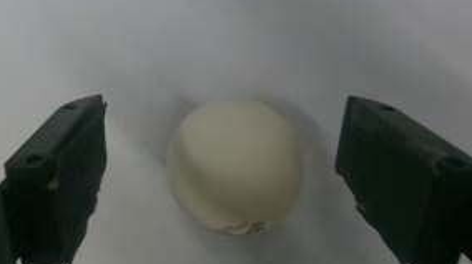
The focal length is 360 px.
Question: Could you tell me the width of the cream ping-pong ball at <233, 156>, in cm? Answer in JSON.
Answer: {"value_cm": 4.5}

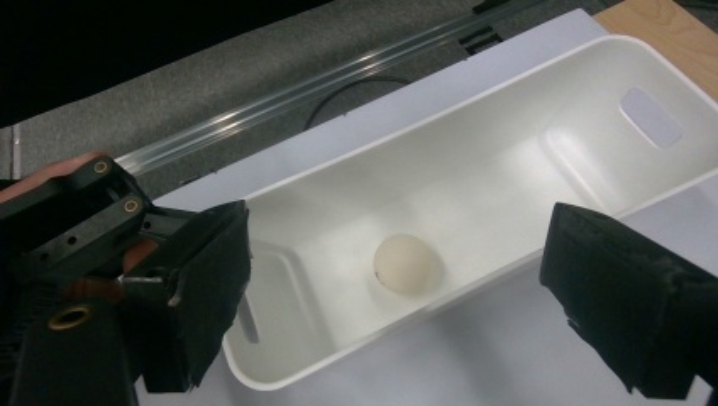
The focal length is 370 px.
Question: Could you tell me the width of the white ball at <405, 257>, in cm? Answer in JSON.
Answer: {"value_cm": 4.5}

